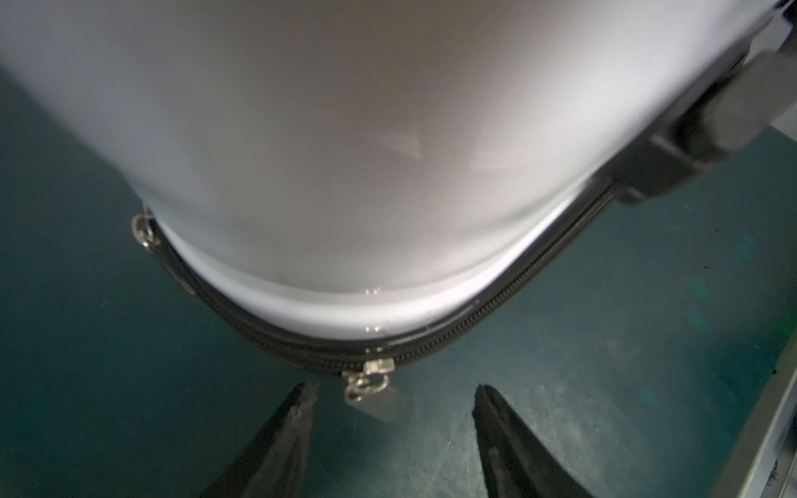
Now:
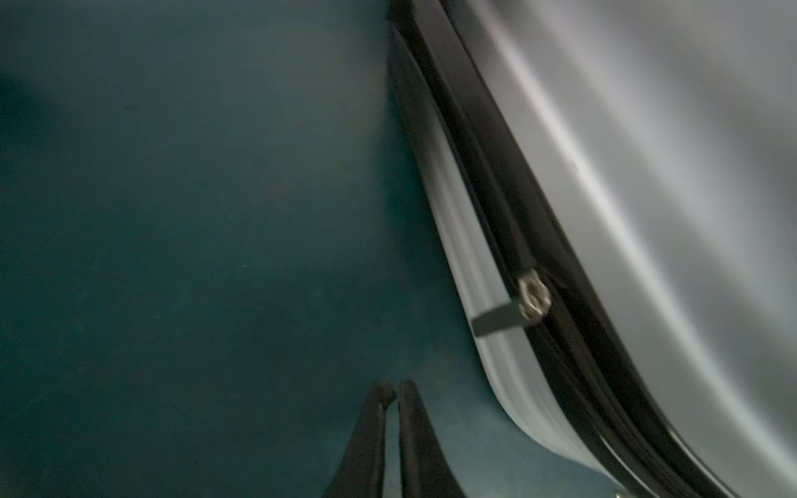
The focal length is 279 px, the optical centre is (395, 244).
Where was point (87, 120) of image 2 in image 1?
out of view
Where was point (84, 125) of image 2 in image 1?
out of view
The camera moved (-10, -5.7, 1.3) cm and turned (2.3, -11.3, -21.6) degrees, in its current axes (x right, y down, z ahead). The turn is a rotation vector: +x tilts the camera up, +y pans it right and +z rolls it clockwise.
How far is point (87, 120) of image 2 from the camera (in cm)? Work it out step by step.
Match in image 1: out of view, so can't triangulate
Depth: about 25.8 cm
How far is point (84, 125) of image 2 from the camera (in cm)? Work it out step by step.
Match in image 1: out of view, so can't triangulate
Depth: about 25.6 cm
